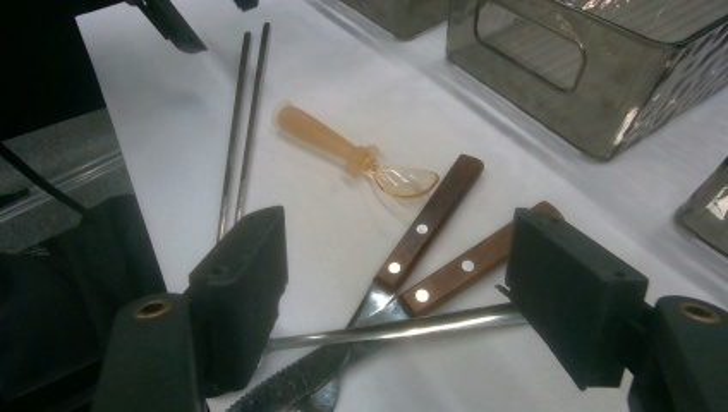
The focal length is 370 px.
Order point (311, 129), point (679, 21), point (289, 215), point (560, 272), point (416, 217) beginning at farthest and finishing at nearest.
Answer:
point (679, 21) → point (311, 129) → point (289, 215) → point (416, 217) → point (560, 272)

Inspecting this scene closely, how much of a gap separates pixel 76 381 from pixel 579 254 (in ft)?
0.897

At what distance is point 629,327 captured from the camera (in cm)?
6.7

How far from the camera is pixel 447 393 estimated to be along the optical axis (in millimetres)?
159

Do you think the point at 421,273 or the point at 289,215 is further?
the point at 289,215

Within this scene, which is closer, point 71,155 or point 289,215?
point 289,215

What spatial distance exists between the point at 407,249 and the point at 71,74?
4.382ft

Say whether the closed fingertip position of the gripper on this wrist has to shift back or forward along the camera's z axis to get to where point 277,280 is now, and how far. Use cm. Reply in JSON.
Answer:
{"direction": "back", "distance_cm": 1.7}

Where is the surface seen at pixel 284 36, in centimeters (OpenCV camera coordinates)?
(-7.4, -15.8, 34.7)

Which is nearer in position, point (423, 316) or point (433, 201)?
point (423, 316)

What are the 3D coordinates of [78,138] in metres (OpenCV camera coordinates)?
(-0.992, -0.237, 1.287)

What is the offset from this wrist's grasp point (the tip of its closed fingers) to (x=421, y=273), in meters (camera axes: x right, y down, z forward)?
(0.021, 0.028, 0.080)

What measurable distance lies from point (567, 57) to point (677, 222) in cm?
10.6

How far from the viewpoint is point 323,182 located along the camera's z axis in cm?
23.6

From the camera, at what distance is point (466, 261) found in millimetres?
182

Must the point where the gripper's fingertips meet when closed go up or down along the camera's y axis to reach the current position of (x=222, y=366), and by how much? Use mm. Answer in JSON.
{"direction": "down", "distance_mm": 24}

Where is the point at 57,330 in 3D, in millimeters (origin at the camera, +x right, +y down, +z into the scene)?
(-198, 81, 240)

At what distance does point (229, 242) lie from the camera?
0.083m

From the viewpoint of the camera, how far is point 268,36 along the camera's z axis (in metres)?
0.349

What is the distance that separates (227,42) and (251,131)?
0.447ft

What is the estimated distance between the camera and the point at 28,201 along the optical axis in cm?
113.0

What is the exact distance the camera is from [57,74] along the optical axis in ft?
3.535

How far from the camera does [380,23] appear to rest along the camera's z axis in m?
0.336

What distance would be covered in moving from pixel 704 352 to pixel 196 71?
0.362 meters

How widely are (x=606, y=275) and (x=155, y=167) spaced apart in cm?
27.2

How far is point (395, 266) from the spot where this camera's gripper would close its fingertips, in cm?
7.7

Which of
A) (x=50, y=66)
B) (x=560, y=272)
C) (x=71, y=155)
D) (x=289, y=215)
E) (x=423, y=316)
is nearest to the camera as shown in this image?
(x=560, y=272)
